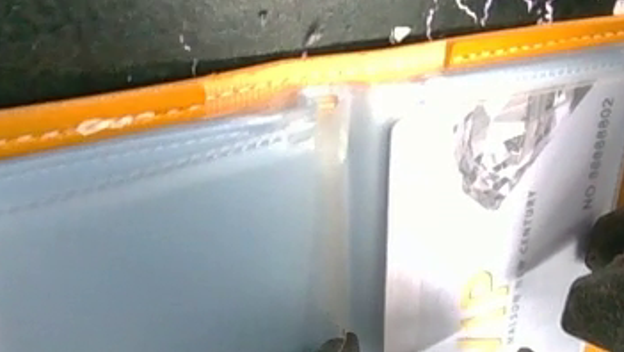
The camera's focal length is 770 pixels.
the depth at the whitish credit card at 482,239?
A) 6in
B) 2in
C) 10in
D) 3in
A
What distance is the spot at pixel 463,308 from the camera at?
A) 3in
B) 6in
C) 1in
B
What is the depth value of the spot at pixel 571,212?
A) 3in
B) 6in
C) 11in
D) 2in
B
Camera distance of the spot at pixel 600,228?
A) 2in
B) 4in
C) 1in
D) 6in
D
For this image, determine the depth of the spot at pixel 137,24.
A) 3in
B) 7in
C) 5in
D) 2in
C
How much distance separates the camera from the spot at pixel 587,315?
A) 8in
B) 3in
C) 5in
C
